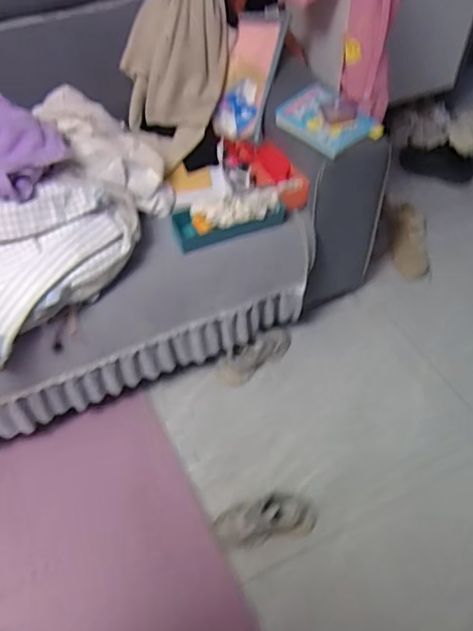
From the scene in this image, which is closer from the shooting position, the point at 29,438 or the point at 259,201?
the point at 259,201

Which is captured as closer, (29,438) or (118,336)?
(118,336)

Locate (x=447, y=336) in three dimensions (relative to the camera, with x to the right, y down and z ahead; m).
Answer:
(0.674, 0.064, 1.771)

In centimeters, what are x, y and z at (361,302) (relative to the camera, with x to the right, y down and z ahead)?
(41.4, -4.6, 183.2)

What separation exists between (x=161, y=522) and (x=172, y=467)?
13.7cm

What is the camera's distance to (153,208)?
143.3 centimetres

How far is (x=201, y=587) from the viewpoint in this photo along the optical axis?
4.388 ft

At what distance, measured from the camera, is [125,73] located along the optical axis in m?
1.502

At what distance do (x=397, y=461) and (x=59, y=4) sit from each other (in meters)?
1.558

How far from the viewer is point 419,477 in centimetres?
148.1

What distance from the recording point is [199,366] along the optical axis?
1622 mm

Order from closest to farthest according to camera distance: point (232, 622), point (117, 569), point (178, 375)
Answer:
point (232, 622) → point (117, 569) → point (178, 375)

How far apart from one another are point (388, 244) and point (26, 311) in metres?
1.283

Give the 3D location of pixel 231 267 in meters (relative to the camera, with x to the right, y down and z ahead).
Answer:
(-0.012, -0.124, 1.414)

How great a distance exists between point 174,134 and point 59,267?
610mm

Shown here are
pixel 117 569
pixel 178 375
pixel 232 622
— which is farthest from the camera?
pixel 178 375

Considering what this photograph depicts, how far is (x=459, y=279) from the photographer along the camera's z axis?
1.931 meters

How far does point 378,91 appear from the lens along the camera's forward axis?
5.071 ft

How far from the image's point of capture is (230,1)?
1.591 metres

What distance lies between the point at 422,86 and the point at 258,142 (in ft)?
4.517

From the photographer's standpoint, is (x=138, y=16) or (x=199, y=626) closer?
(x=199, y=626)

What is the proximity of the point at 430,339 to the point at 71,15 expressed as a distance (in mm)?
1419

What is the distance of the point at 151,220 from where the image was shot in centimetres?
136.9
